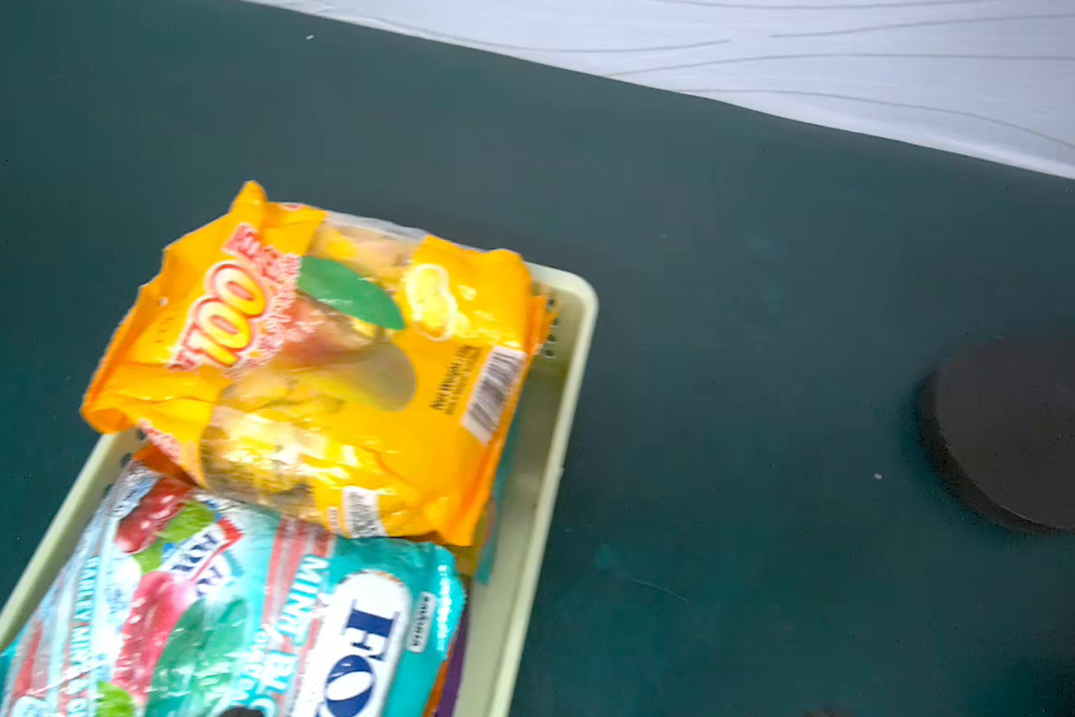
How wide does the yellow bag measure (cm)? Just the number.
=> 18.0
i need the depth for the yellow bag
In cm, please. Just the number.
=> 24.6
